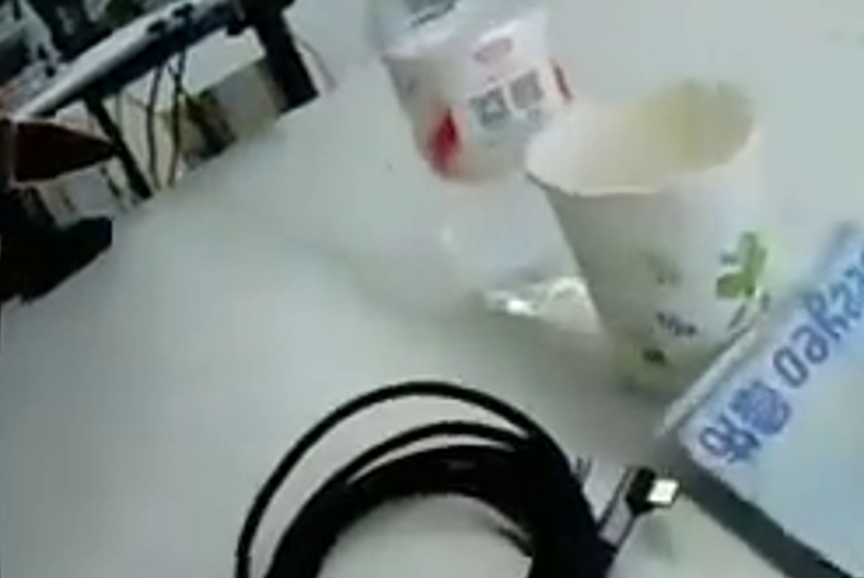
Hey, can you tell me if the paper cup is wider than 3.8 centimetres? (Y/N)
Y
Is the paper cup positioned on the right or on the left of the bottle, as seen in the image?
right
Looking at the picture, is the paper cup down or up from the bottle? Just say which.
down
